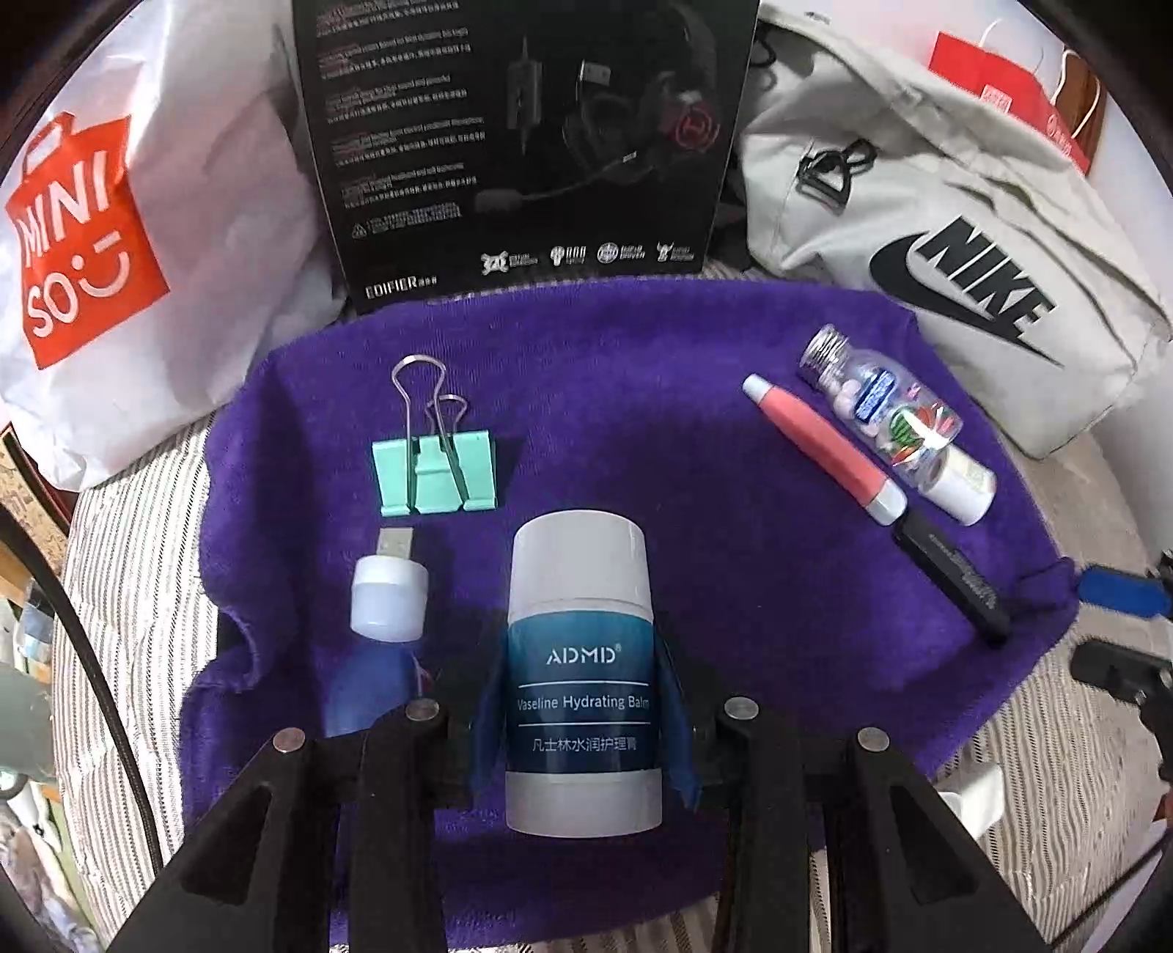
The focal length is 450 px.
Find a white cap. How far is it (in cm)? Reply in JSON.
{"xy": [572, 557], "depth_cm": 9.7}
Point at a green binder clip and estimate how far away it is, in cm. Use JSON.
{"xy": [441, 471], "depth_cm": 14.5}
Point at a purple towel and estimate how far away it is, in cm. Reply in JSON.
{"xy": [608, 398], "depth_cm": 18.1}
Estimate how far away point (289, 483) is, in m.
0.140
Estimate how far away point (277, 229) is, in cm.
13.8
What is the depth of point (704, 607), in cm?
14.0
